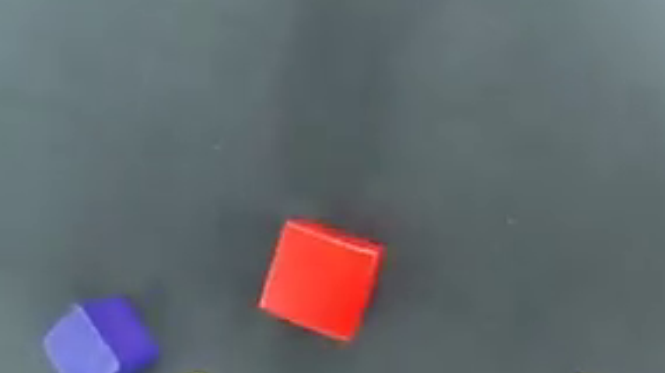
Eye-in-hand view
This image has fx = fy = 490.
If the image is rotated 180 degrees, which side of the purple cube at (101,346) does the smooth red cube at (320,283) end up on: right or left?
left
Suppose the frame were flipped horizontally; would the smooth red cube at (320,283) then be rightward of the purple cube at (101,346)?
no
